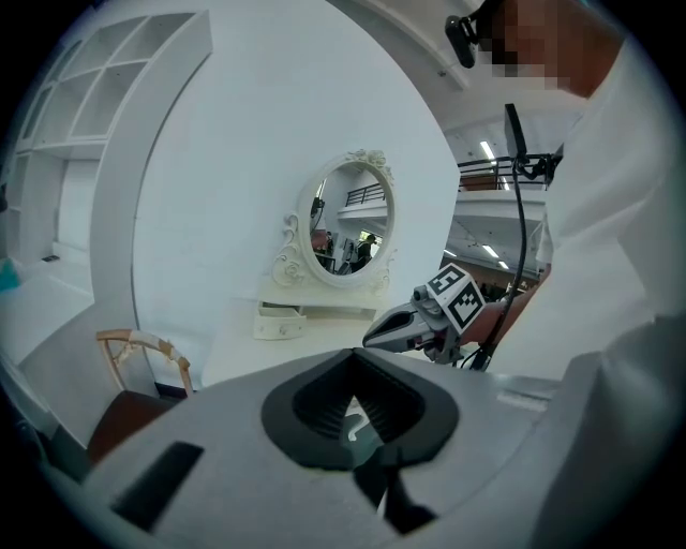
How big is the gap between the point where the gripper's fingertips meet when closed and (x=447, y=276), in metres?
0.210

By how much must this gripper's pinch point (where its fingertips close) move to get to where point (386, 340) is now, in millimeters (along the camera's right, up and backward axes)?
(53, -51, -129)

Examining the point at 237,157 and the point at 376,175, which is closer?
the point at 237,157

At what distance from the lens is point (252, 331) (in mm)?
509

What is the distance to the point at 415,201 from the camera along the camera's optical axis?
104.3 cm

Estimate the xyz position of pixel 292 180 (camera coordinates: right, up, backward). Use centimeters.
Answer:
(-25.6, 43.5, -66.9)

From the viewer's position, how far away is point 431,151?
3.302 ft

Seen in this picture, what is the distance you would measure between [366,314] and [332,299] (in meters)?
0.252

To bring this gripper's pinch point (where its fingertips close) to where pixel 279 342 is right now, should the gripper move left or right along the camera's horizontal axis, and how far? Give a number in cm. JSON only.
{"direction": "left", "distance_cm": 24.4}

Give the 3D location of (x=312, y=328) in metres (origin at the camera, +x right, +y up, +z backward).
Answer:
(-0.152, -0.241, -0.681)

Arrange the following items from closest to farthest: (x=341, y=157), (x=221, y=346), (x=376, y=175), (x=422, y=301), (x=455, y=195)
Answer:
1. (x=422, y=301)
2. (x=221, y=346)
3. (x=341, y=157)
4. (x=376, y=175)
5. (x=455, y=195)

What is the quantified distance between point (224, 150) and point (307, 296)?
780 millimetres

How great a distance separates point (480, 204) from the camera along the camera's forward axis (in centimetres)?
252.6

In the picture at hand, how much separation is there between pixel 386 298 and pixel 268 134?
117.9 cm

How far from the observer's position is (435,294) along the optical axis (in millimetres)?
230

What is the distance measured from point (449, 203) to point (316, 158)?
1240 millimetres

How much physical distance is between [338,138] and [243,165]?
482 mm

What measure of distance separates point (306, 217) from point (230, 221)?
0.341 metres

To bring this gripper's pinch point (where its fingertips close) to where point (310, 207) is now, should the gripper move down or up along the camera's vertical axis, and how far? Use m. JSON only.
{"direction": "up", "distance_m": 0.358}

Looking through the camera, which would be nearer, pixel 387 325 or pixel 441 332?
pixel 441 332

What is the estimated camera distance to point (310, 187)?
2.233 ft

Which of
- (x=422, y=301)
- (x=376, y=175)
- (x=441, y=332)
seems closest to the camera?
(x=441, y=332)

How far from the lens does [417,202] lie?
3.463 feet

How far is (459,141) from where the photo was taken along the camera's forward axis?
10.305 ft

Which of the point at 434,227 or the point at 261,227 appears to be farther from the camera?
the point at 434,227

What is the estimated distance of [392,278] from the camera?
1121 mm

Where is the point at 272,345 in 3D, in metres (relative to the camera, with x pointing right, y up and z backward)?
(-0.248, -0.240, -0.486)
